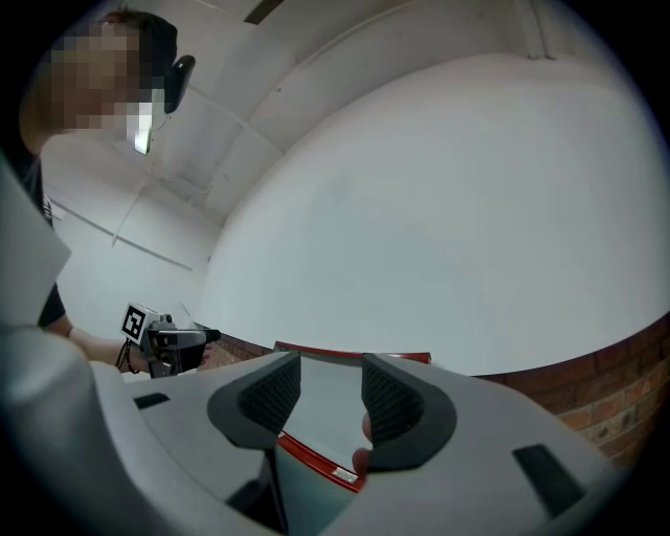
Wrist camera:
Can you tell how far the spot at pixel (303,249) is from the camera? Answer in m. 0.500 metres.
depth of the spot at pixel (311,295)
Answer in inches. 15.7 inches.
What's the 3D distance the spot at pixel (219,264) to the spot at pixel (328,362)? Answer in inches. 62.0 inches.
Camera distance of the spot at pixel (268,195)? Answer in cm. 107.1 centimetres.
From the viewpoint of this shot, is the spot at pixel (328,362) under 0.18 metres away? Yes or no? No.
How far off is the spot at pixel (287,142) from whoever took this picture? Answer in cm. 128.8 centimetres.
